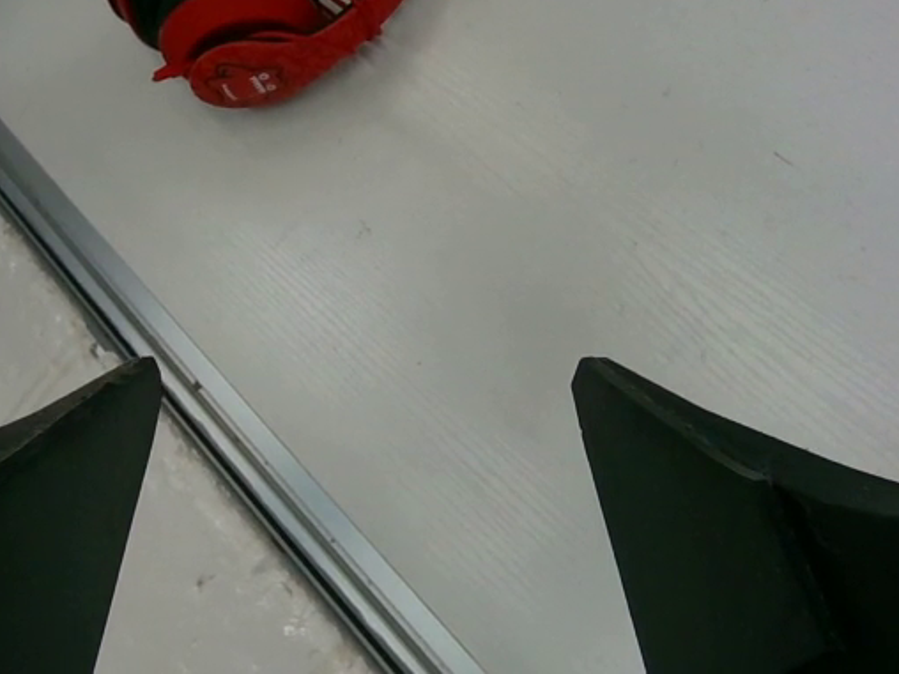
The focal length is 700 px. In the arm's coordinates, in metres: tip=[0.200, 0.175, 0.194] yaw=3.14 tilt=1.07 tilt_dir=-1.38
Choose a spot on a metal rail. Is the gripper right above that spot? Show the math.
Metal rail: pixel (379, 607)
Spot straight below the gripper: (508, 379)
Offset right in the image ≈ -0.067 m
Offset up in the image ≈ -0.109 m
Image right, in the arm's axes = (cos(yaw), sin(yaw)) = (cos(3.14), sin(3.14)) = (-1.000, 0.002)
Image up, in the arm's axes = (-sin(yaw), cos(yaw)) = (-0.002, -1.000)
Move = offset right * image right + offset up * image up = -0.067 * (-1.000, 0.002) + (-0.109) * (-0.002, -1.000) = (0.067, 0.109) m
Target = tip + move = (0.200, 0.175) + (0.067, 0.109) = (0.267, 0.284) m
Distance to move = sqrt(0.067^2 + 0.109^2) = 0.128 m
Lined up (within 0.02 m)? 0.128 >= 0.02, so no
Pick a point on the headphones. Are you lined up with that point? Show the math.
Headphones: pixel (246, 23)
Spot straight below the gripper: (508, 379)
Offset right in the image ≈ -0.110 m
Offset up in the image ≈ 0.174 m
Image right, in the arm's axes = (cos(yaw), sin(yaw)) = (cos(3.14), sin(3.14)) = (-1.000, 0.002)
Image up, in the arm's axes = (-sin(yaw), cos(yaw)) = (-0.002, -1.000)
Move = offset right * image right + offset up * image up = -0.110 * (-1.000, 0.002) + 0.174 * (-0.002, -1.000) = (0.110, -0.174) m
Target = tip + move = (0.200, 0.175) + (0.110, -0.174) = (0.310, 0.001) m
Distance to move = sqrt(0.110^2 + (-0.174)^2) = 0.206 m
Lined up (within 0.02 m)? 0.206 >= 0.02, so no
